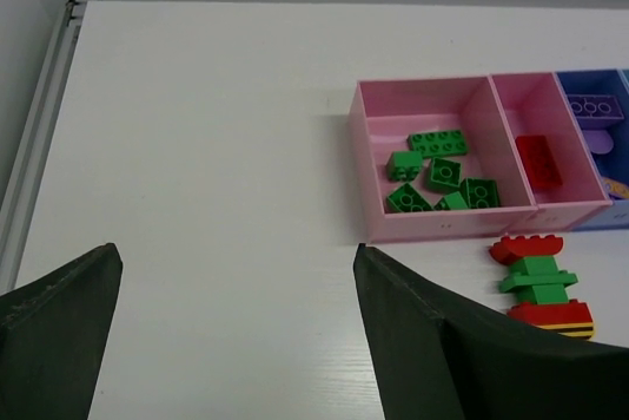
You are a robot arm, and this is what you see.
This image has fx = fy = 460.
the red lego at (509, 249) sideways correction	right by 26 cm
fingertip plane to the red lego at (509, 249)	17 cm
